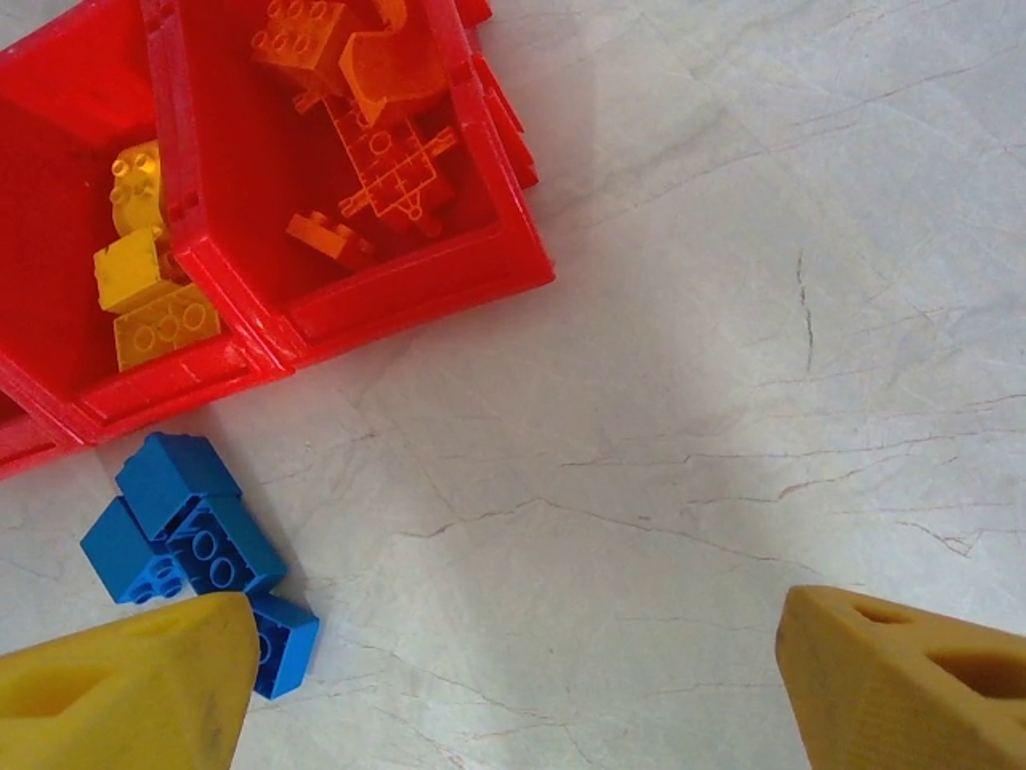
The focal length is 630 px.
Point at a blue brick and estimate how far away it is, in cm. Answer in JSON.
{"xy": [137, 570], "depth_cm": 28.2}
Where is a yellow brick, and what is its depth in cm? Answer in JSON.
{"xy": [130, 281], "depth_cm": 29.4}
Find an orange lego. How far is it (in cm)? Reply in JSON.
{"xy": [404, 183], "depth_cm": 26.3}
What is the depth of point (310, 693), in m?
0.279
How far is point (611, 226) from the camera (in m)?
0.261
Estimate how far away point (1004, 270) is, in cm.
21.1
